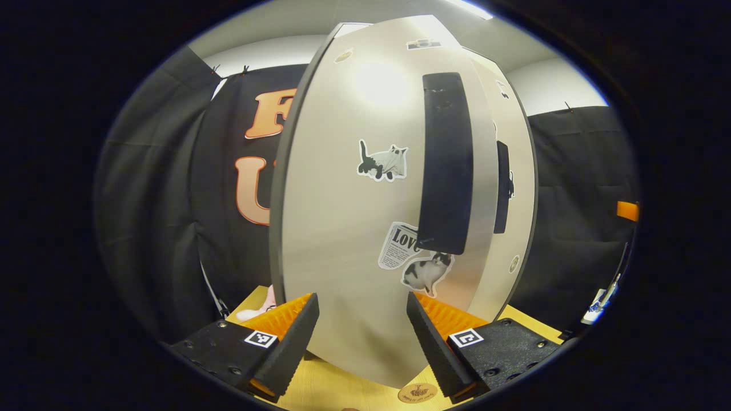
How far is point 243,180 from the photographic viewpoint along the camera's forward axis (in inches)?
23.33

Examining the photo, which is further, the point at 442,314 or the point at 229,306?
the point at 229,306

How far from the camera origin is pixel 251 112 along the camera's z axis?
0.587 meters

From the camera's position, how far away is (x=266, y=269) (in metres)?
0.643

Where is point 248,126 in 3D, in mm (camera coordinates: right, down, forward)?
(-492, -395, 586)

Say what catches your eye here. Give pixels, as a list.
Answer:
- small round wooden disc [418, 393]
- long black handle [446, 165]

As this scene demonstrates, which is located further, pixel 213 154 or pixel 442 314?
pixel 213 154

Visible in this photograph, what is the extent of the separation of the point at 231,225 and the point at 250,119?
0.516m

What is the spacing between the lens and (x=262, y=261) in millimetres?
636

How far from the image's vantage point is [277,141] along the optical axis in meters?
0.606

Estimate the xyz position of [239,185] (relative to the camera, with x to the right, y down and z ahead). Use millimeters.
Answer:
(-494, -101, 592)

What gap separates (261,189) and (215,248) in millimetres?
376

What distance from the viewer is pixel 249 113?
0.585 m

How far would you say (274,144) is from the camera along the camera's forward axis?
60.5 centimetres

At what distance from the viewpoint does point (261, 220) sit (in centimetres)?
61.7

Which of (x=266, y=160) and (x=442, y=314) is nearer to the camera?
(x=442, y=314)

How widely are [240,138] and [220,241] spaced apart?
0.498m
